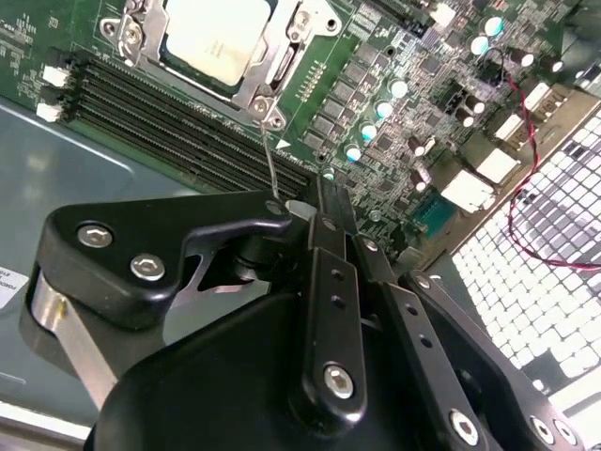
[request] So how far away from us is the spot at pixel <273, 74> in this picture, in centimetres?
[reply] 18.7cm
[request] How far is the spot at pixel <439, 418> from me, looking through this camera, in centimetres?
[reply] 6.3cm
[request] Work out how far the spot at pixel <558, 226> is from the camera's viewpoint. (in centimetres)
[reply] 15.4cm
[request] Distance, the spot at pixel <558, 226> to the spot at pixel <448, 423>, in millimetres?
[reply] 128mm
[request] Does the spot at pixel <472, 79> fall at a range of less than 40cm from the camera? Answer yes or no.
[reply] yes
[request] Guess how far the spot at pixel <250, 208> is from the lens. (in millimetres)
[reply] 107mm
